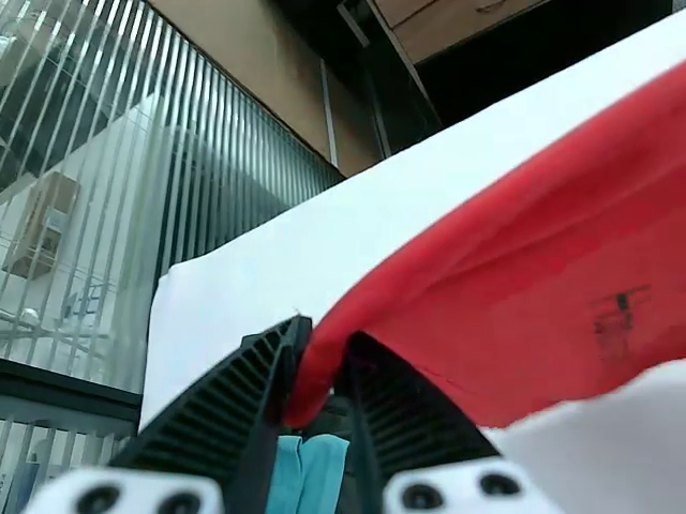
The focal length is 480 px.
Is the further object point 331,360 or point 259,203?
point 259,203

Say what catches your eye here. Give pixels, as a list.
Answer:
- red shirt [515,288]

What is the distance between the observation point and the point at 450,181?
0.497 m

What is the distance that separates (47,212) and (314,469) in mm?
628

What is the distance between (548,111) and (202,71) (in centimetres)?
107.0

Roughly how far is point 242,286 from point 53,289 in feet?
1.106

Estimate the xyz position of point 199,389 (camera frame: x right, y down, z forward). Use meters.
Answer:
(-0.029, 0.026, 0.097)

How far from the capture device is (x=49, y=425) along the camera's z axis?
618 millimetres

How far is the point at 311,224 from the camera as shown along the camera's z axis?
0.583 metres

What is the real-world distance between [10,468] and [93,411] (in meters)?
0.112

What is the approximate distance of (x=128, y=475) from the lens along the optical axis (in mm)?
74

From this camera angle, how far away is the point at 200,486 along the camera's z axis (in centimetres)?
7.2

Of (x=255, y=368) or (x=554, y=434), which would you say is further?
(x=554, y=434)

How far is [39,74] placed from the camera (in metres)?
0.870

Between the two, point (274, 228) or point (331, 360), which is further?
point (274, 228)

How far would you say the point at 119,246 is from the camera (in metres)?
0.856

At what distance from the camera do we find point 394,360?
10.9 centimetres

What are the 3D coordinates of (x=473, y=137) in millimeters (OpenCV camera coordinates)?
(137, -126, 507)
